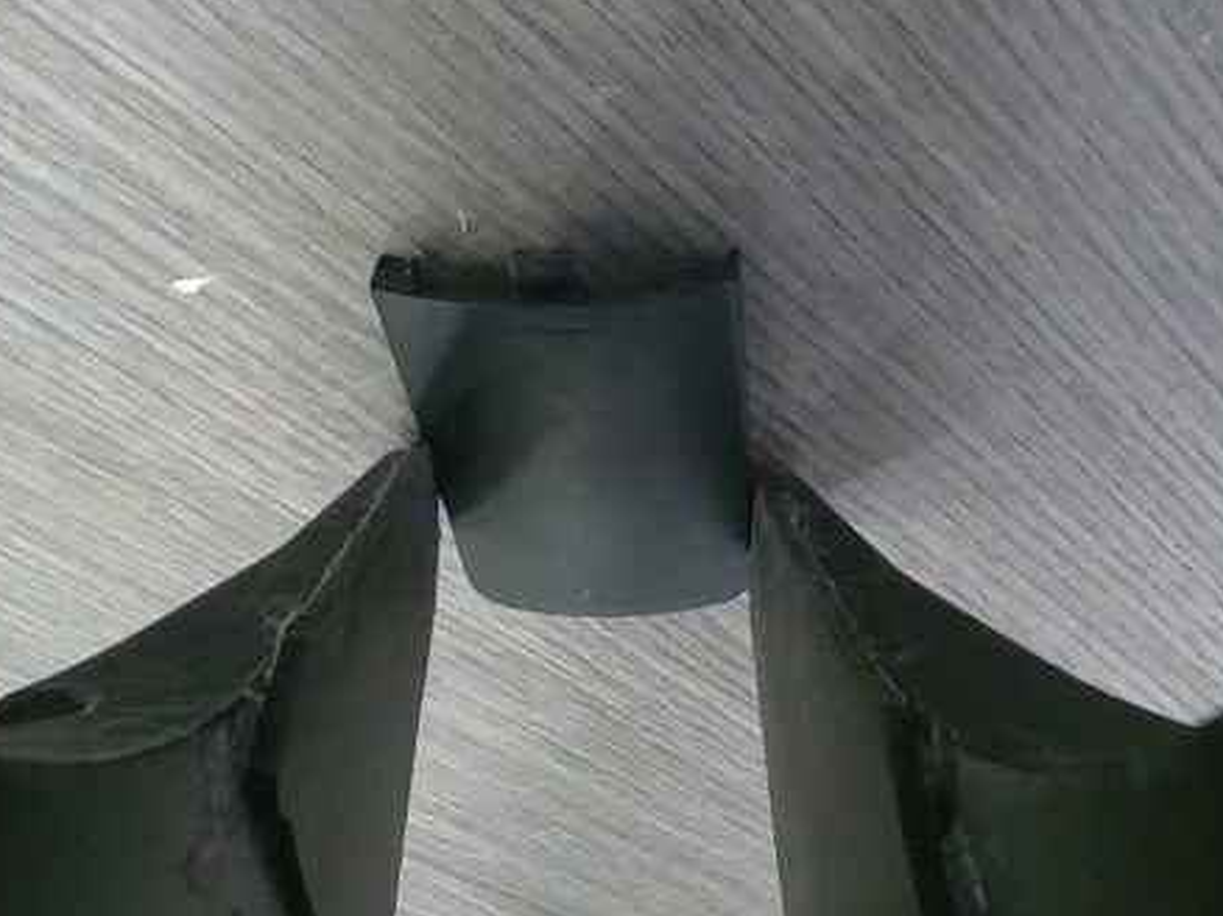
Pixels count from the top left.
The breadth of the small dark battery lid is about 3.7 centimeters.
